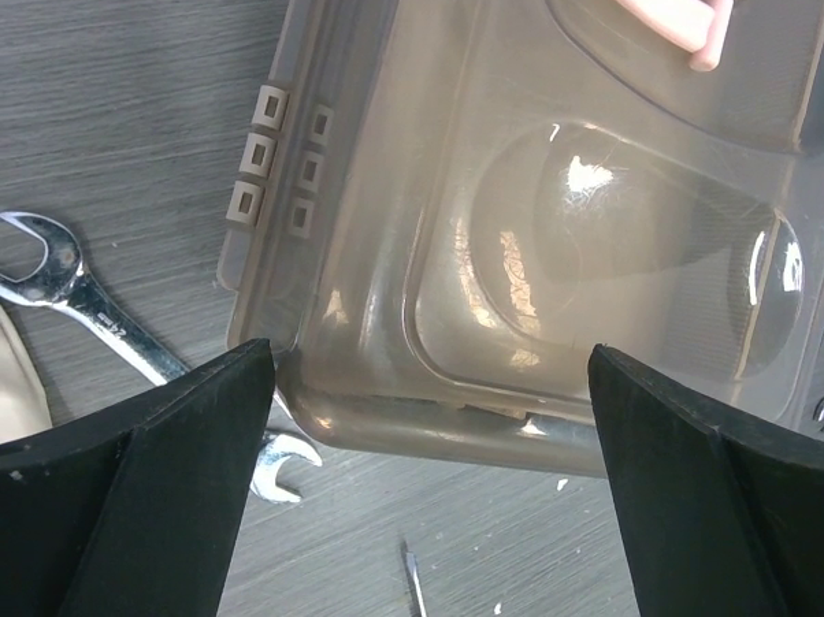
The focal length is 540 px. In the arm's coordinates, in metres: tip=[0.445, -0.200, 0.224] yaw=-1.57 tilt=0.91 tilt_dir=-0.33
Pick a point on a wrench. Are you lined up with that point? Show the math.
Wrench: pixel (62, 285)
Where the gripper would land if it went straight down: (311, 304)
Error right in the image ≈ -0.133 m
Error up in the image ≈ 0.012 m
Image right, in the arm's axes = (cos(yaw), sin(yaw)) = (cos(-1.57), sin(-1.57)) = (0.001, -1.000)
Image up, in the arm's axes = (-sin(yaw), cos(yaw)) = (1.000, 0.001)
Move = error right × image right + error up × image up = -0.133 × (0.001, -1.000) + 0.012 × (1.000, 0.001) = (0.012, 0.133) m
Target = tip + move = (0.445, -0.200) + (0.012, 0.133) = (0.457, -0.067) m
Length of the move = √(0.012² + 0.133²) = 0.134 m
Lined up (within 0.02 m)? 0.134 ≥ 0.02, so no
